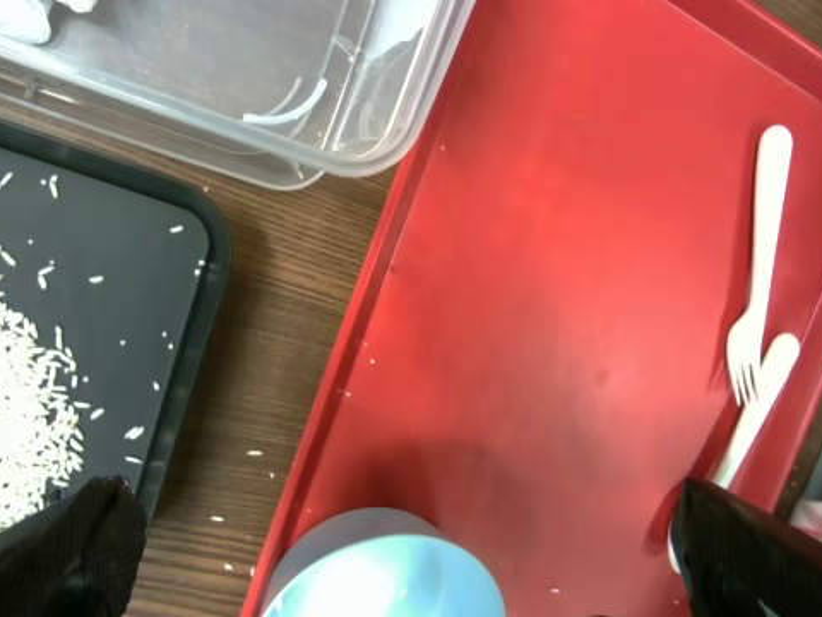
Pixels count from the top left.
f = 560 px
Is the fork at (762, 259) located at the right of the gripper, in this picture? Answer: yes
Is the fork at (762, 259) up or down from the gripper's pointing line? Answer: down
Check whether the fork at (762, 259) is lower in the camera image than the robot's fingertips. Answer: no
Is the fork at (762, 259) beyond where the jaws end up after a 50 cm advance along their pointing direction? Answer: no
